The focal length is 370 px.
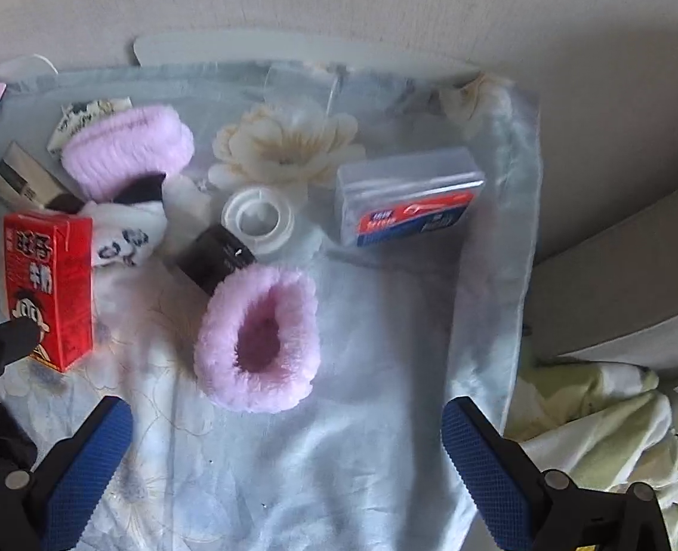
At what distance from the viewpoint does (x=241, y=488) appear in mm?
158

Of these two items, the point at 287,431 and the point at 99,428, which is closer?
the point at 99,428

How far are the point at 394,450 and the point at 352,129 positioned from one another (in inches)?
7.48

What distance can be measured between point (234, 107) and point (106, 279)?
5.48 inches

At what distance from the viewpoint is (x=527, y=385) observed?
344mm

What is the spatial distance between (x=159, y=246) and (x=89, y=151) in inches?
2.80

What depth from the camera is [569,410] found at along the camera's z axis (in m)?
0.304

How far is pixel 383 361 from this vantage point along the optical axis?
184mm

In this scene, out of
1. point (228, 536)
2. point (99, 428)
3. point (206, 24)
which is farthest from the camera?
point (206, 24)

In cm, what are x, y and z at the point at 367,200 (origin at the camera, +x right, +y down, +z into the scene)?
(1.3, -3.3, 16.1)

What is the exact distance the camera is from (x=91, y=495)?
6.2cm

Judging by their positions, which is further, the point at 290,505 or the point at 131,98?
the point at 131,98

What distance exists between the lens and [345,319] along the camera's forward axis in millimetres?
188

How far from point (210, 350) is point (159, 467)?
88 millimetres

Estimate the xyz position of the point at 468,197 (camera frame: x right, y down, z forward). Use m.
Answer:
(0.067, -0.040, 0.176)

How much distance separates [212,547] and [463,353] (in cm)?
16.4

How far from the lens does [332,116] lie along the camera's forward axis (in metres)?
0.223

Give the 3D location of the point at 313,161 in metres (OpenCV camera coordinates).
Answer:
(-0.014, -0.069, 0.213)

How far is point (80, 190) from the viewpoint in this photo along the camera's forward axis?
0.597ft

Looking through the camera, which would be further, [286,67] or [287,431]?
[286,67]

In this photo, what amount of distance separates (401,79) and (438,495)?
0.837 feet

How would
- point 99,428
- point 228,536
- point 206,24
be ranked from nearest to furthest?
point 99,428 → point 228,536 → point 206,24

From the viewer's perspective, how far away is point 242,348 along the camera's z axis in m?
0.146
